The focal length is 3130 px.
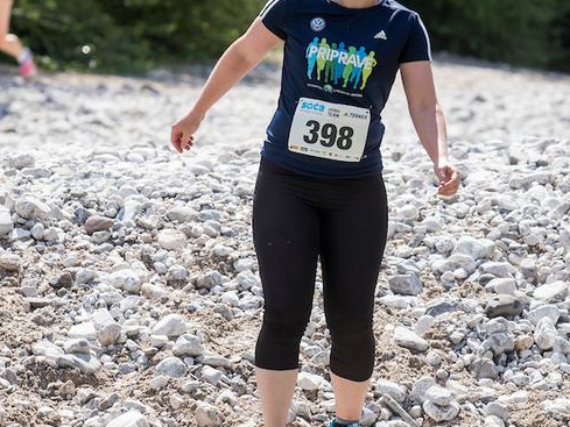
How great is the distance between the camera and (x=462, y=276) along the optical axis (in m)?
13.5

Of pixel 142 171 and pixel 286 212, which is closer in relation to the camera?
pixel 286 212

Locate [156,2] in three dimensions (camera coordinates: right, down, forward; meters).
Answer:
(-1.62, -2.66, 39.64)

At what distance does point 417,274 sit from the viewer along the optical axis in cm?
1349

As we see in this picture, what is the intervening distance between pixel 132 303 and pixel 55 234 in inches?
42.2

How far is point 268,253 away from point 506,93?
904 inches

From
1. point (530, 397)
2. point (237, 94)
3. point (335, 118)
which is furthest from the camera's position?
point (237, 94)

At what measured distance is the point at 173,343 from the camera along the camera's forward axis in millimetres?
12257

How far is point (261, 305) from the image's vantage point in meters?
13.0

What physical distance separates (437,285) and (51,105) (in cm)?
1411

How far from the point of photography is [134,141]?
23518mm

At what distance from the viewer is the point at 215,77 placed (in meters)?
10.2

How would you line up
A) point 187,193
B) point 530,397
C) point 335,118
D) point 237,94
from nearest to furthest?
1. point 335,118
2. point 530,397
3. point 187,193
4. point 237,94

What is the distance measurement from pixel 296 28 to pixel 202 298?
131 inches

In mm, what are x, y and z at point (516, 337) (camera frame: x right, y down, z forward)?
(931, 501, 12564)

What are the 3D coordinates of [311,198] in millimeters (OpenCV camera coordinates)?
(84, -48, 9872)

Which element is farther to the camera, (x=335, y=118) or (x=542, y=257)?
(x=542, y=257)

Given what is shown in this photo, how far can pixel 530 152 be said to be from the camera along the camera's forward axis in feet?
55.2

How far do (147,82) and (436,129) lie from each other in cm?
2384

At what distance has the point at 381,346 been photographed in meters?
12.5

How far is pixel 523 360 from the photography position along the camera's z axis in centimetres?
1245

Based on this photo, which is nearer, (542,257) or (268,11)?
(268,11)

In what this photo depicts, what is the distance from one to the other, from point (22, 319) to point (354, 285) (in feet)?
9.07
